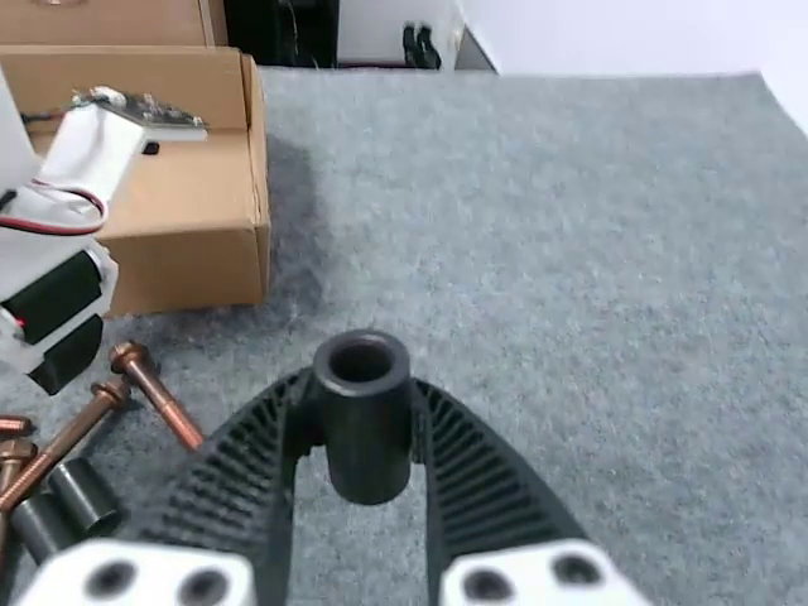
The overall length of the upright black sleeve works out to 4.2cm.
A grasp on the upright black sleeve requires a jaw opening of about 1.9cm.
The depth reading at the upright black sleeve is 11.4cm.
